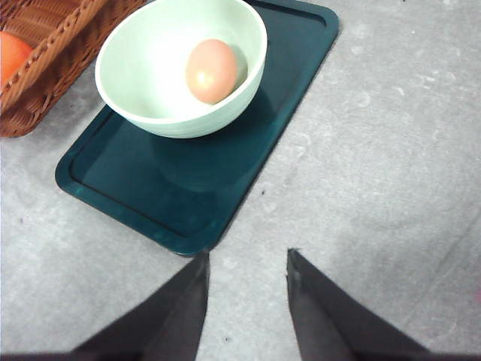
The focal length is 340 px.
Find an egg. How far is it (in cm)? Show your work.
Position in the image: (211, 69)
Opposite edges: (186, 71), (237, 71)
Apparent size = 237 - 186 = 51 px
True size ≈ 4.2 cm
Distance = focal length * true size / apparent size = 340 * 4.2 / 51 = 28.0 cm
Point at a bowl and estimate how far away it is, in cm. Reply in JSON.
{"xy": [144, 54], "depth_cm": 29.7}
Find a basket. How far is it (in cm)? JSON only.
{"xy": [65, 31], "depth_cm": 28.8}
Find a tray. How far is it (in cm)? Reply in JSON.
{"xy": [177, 191], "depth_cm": 27.3}
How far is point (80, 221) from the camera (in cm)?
27.7
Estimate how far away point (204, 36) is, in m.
0.305
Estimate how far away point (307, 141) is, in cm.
27.8
